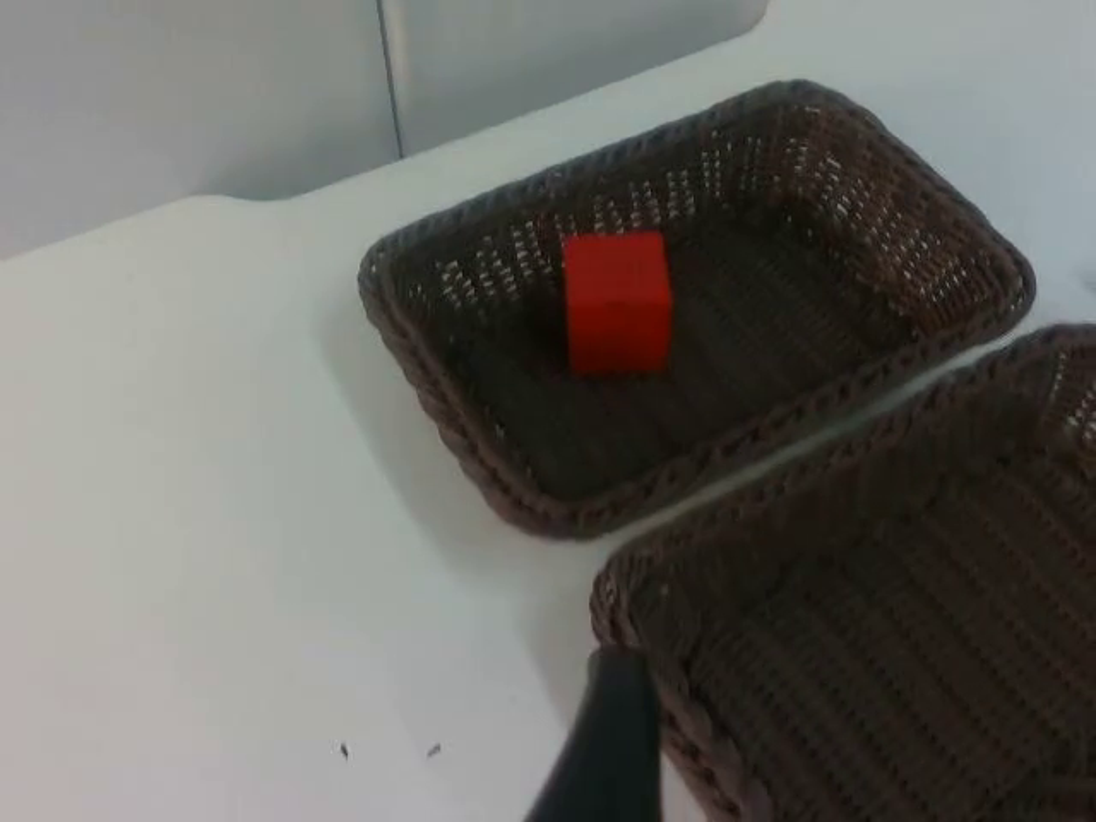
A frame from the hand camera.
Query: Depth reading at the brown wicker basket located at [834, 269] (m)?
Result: The distance between the lens and the brown wicker basket located at [834, 269] is 0.575 metres.
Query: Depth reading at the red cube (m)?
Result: The distance between the lens and the red cube is 0.500 metres.
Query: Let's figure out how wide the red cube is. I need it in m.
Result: From the image, the width of the red cube is estimated at 0.048 metres.
